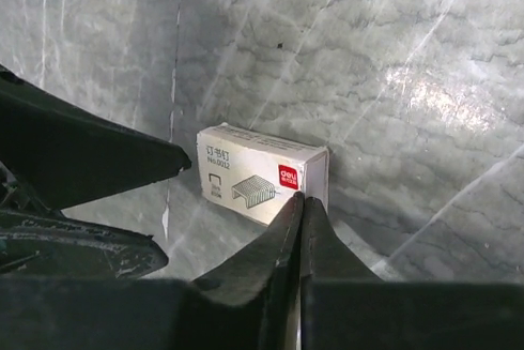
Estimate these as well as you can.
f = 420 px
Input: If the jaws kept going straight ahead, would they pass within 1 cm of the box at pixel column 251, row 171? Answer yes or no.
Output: No.
